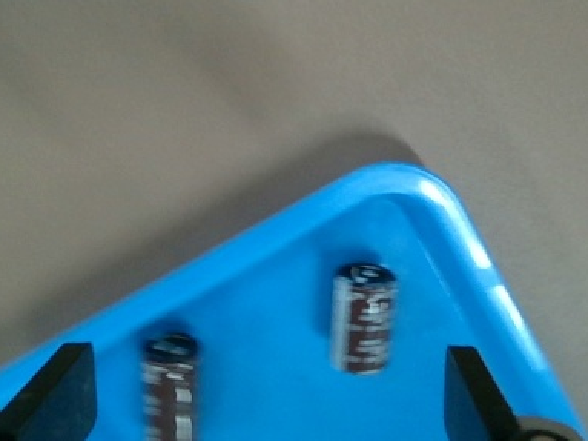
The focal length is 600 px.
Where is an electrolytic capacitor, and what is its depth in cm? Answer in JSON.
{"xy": [366, 288], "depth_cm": 27.4}
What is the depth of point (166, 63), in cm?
28.0
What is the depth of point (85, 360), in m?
0.14
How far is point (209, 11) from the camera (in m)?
0.28
